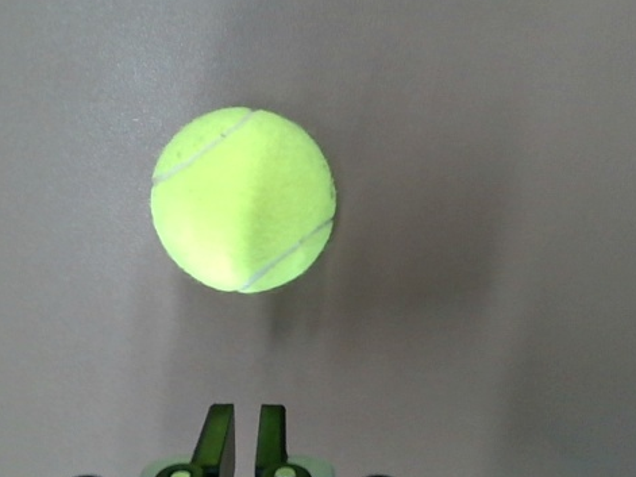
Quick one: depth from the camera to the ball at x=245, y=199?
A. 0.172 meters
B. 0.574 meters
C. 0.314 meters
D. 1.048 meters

A.

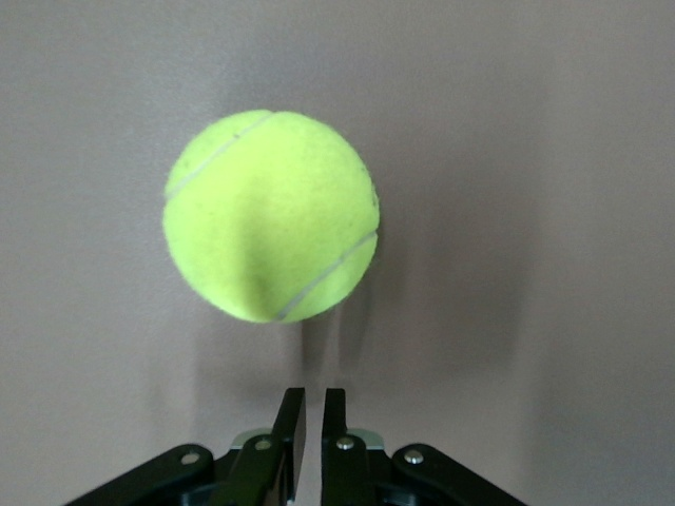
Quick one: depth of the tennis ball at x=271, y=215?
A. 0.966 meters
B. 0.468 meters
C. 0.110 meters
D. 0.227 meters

C.

